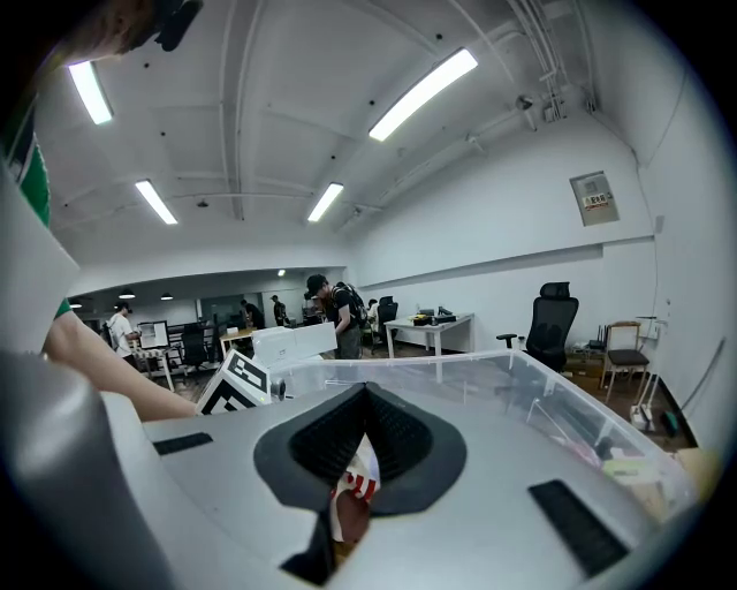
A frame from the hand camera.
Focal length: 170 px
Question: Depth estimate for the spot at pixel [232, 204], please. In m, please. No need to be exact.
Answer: 2.74 metres

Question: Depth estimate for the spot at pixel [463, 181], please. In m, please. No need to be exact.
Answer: 2.09 metres

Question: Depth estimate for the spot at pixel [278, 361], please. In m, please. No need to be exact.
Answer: 1.19 metres

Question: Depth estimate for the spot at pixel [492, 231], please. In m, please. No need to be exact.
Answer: 1.94 metres

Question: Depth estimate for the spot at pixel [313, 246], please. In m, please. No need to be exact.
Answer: 4.28 metres

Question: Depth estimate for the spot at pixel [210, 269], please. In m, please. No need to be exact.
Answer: 3.00 metres

